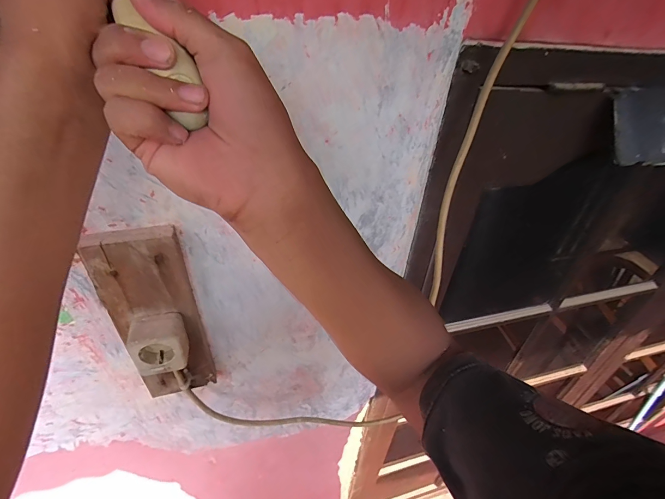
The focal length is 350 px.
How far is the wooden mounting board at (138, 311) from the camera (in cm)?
44.6
